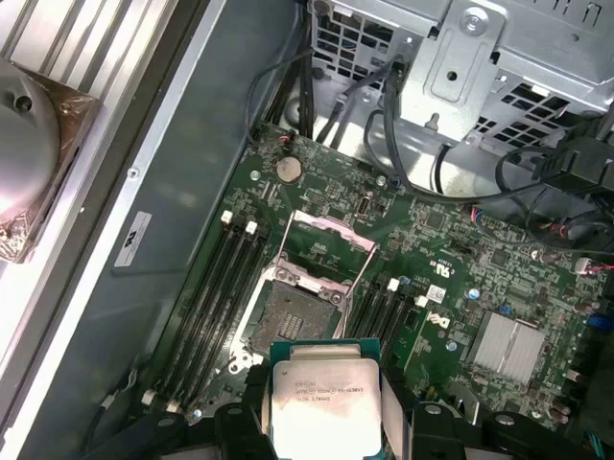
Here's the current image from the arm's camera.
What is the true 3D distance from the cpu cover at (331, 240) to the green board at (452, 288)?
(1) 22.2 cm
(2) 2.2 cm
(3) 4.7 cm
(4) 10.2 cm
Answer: 4
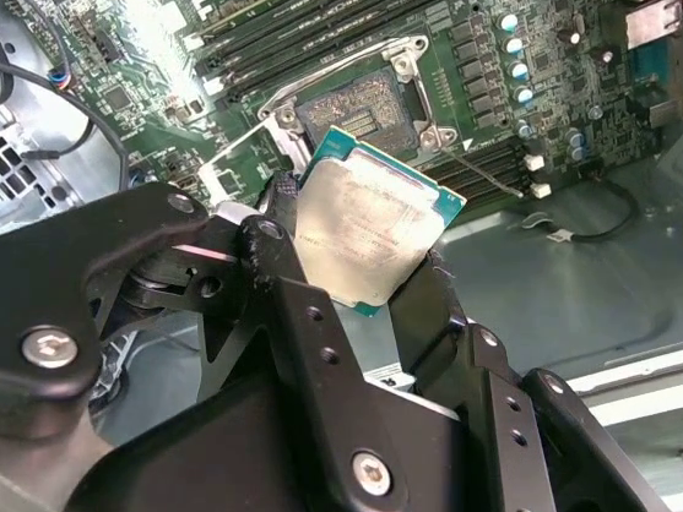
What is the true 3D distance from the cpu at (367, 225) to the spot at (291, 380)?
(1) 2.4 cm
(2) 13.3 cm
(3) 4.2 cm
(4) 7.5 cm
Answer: 4
